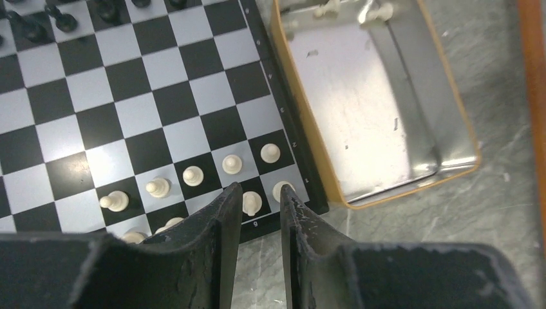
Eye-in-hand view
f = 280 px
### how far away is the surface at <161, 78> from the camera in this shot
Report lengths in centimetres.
23.4 centimetres.

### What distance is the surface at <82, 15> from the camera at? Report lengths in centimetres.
23.6 centimetres.

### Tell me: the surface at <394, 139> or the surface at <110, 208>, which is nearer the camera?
The surface at <110, 208>.

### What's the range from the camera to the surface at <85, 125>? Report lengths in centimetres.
22.4 centimetres.

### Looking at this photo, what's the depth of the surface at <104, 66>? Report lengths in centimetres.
23.2 centimetres.

